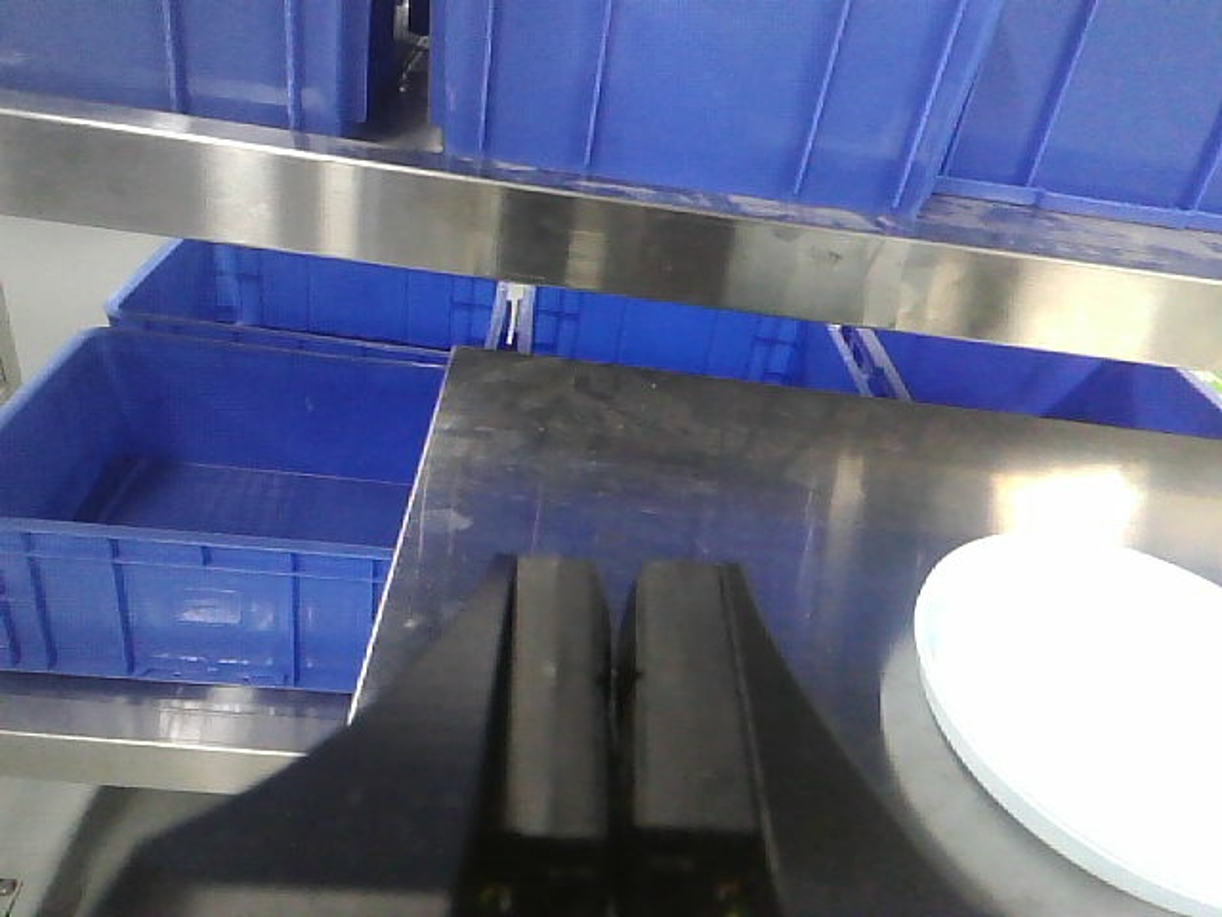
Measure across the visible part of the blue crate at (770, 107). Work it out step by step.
Real span ≈ 31.9 cm
Edges: (434, 107), (961, 107)
Span in the image = 961 - 434 = 527 px
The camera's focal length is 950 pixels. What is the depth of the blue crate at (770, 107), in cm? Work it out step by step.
Depth = focal length * real span / span in the image = 950 * 31.9 / 527 = 57.5 cm
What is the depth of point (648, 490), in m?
0.479
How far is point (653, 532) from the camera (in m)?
0.452
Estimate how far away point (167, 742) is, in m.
0.782
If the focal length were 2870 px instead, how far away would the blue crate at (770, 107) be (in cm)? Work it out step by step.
Depth = focal length * real span / span in the image = 2870 * 31.9 / 527 = 173.7 cm
